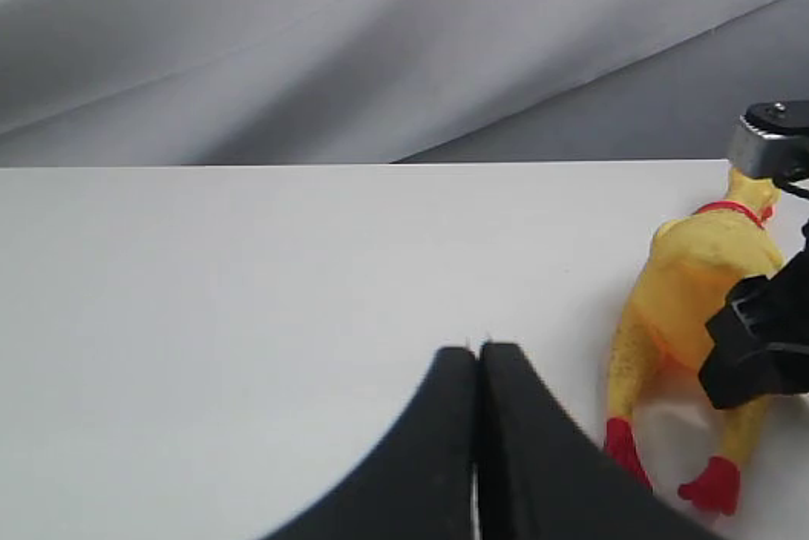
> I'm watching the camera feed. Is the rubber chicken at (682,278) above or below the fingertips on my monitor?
Above
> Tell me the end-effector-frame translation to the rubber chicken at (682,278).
0.102 m to the right, 0.081 m down, 0.238 m forward
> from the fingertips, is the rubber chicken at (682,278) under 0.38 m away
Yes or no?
Yes
